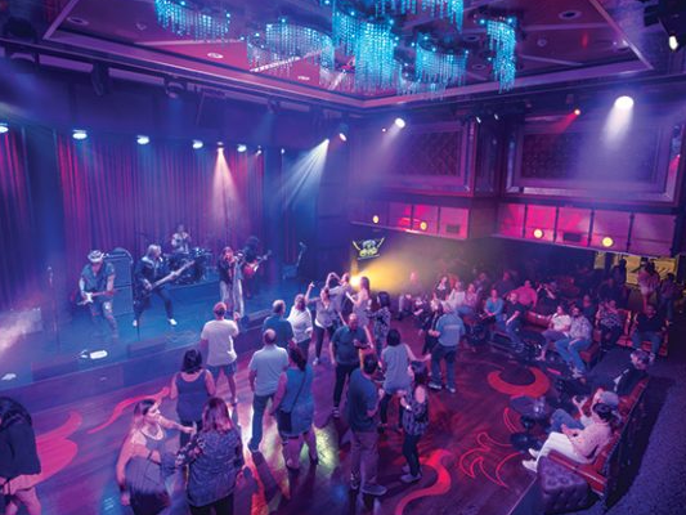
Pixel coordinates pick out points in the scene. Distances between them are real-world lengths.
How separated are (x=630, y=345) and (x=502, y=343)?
254 centimetres

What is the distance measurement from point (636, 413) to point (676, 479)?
0.89 metres

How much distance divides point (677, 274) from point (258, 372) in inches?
475

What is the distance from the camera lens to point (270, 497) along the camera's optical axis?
16.1 ft

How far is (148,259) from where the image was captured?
9353 mm

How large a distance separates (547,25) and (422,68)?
1831mm

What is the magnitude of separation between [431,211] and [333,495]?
21.5 ft

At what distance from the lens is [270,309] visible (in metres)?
10.0

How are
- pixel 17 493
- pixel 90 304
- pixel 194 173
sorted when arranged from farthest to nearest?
pixel 194 173 → pixel 90 304 → pixel 17 493

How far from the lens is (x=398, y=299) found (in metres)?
11.3

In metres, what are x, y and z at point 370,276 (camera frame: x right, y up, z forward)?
(0.85, -0.52, 12.12)

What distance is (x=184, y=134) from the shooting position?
8.72m

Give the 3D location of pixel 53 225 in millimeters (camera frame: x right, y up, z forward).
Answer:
(-6220, 713, 9672)

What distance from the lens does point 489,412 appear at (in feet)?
21.3

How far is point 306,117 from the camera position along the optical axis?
10458mm

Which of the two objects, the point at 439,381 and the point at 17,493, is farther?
the point at 439,381

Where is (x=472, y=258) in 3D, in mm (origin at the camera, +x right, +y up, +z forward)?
(3529, -7, 10897)

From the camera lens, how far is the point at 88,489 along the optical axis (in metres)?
5.15

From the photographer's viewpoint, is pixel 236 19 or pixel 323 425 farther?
pixel 323 425

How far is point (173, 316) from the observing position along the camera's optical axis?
31.8 feet

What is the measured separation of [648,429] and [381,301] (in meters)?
4.34

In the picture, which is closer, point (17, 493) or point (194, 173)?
point (17, 493)

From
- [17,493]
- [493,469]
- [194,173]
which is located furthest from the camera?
[194,173]
